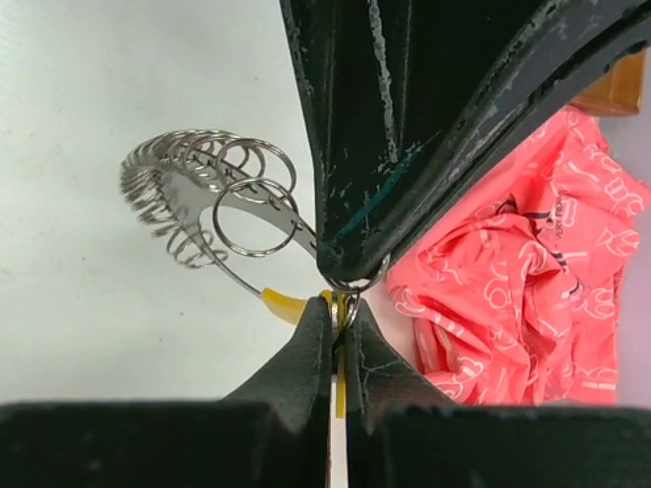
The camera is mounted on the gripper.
**How far into the scene is pixel (309, 123), counting from the camera, in centimetres? Answer in a sentence.**
From the lens, pixel (309, 123) is about 12.2 centimeters away.

**Is pixel (339, 129) set back farther from the camera than pixel (194, 323)? (yes/no)**
no

**Say the depth of pixel (68, 112). Use centimetres. Answer in a sentence.**
In this image, the depth of pixel (68, 112) is roughly 28.6 centimeters.

**what is distance of pixel (511, 11) to the camera
Use centimetres. Answer in a sentence.**
In this image, the depth of pixel (511, 11) is roughly 8.7 centimeters.

**How distant is pixel (68, 112) from pixel (511, 11), in centimetres? Answer in a sentence.**
The direct distance between pixel (511, 11) and pixel (68, 112) works out to 26.5 centimeters.

**Roughly how far is pixel (309, 123) from pixel (194, 323) in the actual scene, in centimetres? Answer in a sentence.**
The distance from pixel (309, 123) to pixel (194, 323) is 25.4 centimeters.

**Could you estimate how far pixel (192, 15) is from the camera, in centimetres? Answer in a sentence.**
The camera is separated from pixel (192, 15) by 31.9 centimeters.

